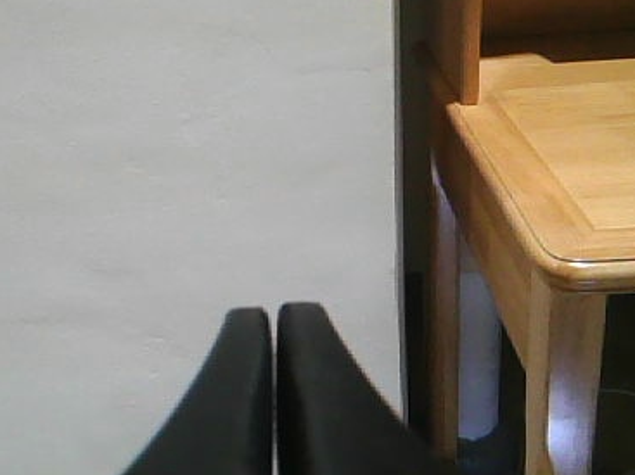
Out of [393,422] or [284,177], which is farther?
[284,177]

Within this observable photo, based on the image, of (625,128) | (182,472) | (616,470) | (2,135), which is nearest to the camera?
(182,472)

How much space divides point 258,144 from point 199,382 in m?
0.731

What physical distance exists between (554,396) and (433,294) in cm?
47.5

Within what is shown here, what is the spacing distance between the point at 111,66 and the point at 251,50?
0.428 feet

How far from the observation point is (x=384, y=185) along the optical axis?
0.843 meters

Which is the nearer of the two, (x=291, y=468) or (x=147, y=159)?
(x=291, y=468)

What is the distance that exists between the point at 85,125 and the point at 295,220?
22.4cm

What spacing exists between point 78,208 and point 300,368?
0.776 meters

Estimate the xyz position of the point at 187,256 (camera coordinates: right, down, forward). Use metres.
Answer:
(-0.131, 0.020, 0.870)

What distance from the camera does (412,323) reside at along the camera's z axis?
1.159 metres

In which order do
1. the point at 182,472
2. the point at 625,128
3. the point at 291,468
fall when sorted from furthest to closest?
the point at 625,128, the point at 291,468, the point at 182,472

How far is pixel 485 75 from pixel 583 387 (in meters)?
0.378

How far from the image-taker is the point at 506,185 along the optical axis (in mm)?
654

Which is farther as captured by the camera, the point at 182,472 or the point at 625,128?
the point at 625,128

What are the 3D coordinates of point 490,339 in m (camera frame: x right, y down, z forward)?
(0.235, 0.137, 1.213)

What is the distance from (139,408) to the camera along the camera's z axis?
957 mm

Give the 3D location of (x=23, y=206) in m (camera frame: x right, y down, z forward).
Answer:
(-0.289, -0.030, 0.834)

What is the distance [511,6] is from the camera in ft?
3.219

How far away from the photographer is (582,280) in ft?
1.809

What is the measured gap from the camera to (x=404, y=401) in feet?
3.233

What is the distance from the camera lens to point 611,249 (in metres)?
0.564

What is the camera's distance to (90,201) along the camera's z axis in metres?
0.836
